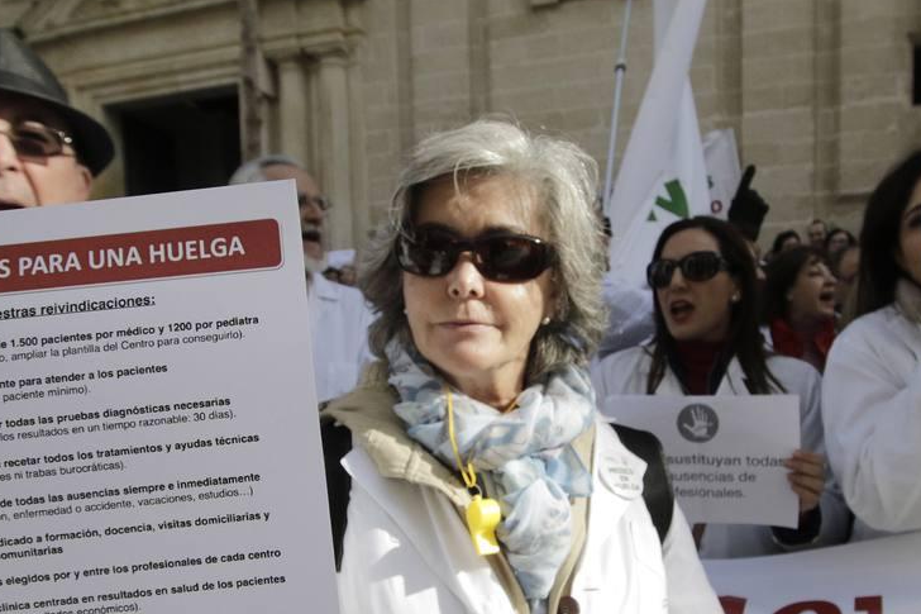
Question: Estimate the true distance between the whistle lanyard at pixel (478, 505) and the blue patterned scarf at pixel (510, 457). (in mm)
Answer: My estimate is 52 millimeters.

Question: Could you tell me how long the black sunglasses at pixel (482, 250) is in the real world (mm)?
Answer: Roughly 141 millimeters at its longest.

